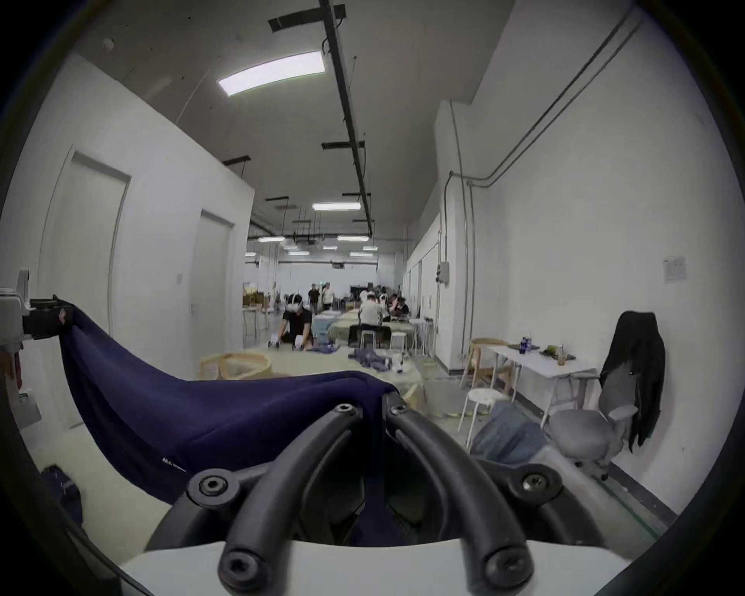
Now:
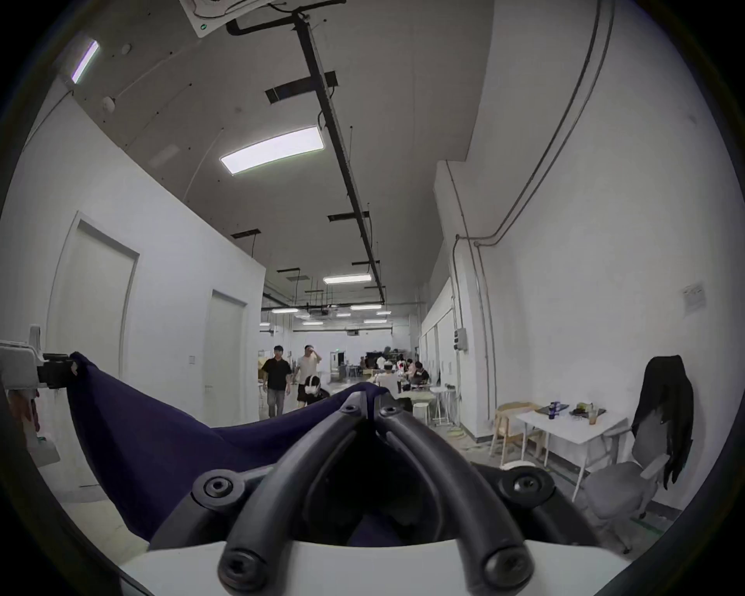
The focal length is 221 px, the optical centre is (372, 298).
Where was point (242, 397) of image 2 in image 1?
[227, 320]
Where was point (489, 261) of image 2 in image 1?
[479, 202]
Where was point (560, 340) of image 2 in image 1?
[538, 284]
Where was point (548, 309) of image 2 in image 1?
[531, 253]
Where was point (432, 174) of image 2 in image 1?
[434, 111]
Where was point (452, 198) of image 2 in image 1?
[451, 137]
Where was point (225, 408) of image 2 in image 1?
[210, 328]
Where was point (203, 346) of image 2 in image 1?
[190, 266]
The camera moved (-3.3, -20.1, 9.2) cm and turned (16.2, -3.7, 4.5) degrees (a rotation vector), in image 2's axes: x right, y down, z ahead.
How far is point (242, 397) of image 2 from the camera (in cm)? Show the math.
In image 1: (227, 320)
Lens distortion: too large to triangulate
Estimated depth ≈ 283.8 cm
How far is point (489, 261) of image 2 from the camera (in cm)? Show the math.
In image 1: (479, 202)
Lens distortion: too large to triangulate
Estimated depth ≈ 333.3 cm
